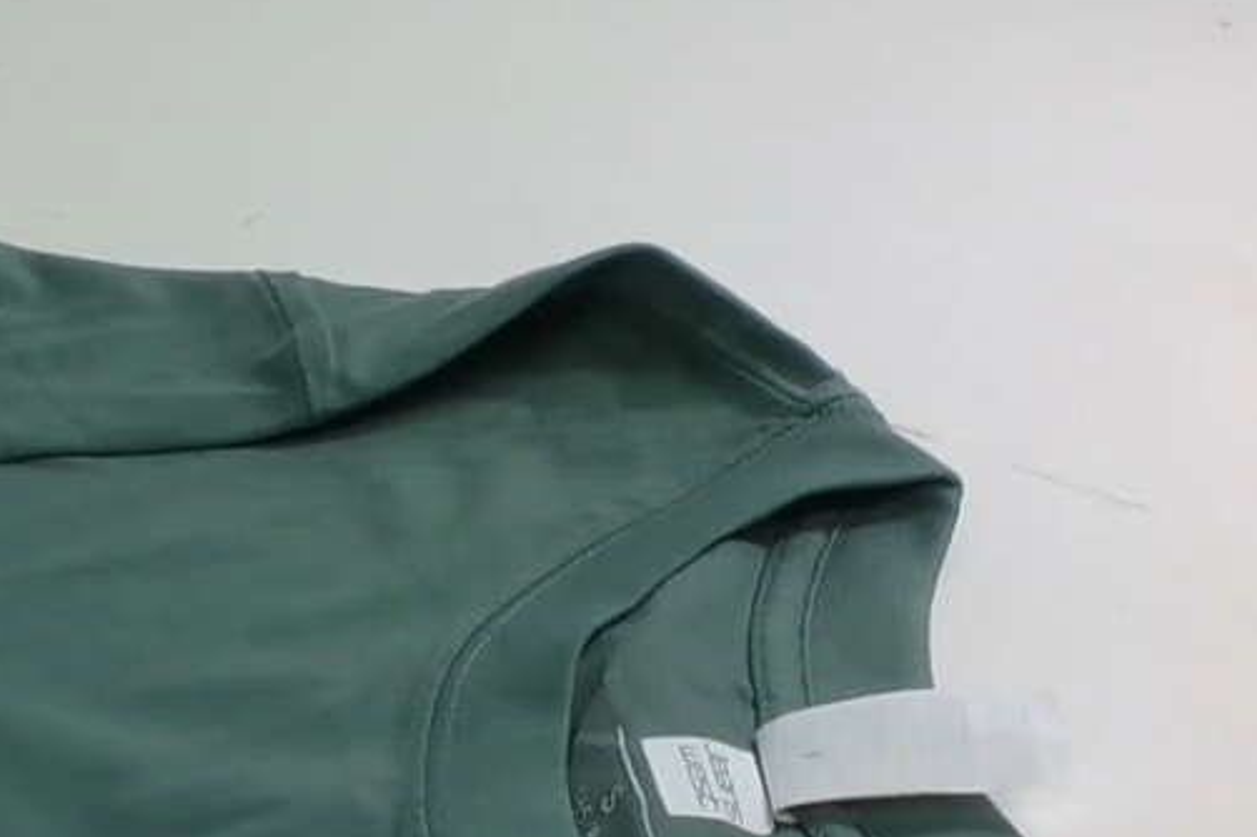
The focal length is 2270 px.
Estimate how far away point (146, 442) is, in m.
0.471
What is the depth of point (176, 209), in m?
0.568
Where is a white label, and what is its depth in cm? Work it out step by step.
Location: (890, 745)
Opposite edges: (759, 764), (1060, 730)
Size in pixels = sqrt((1060 - 759)^2 + (764 - 730)^2) = 303 px
Physical size ≈ 4.9 cm
Depth = focal length * physical size / size in pixels = 2270 * 4.9 / 303 = 36.7 cm
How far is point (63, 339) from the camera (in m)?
0.505
